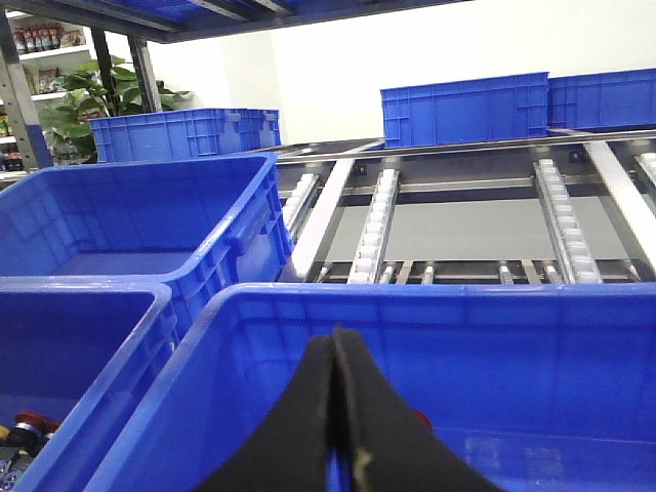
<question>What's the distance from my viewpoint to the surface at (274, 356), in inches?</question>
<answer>~18.8 in</answer>
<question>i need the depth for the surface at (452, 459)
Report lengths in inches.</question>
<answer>~2.7 in</answer>
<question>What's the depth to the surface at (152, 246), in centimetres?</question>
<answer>~88.5 cm</answer>
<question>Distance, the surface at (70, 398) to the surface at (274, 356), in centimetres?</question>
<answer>~28.0 cm</answer>
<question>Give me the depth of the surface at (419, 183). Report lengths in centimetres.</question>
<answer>~109.2 cm</answer>
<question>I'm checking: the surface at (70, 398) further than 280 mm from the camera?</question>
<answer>yes</answer>
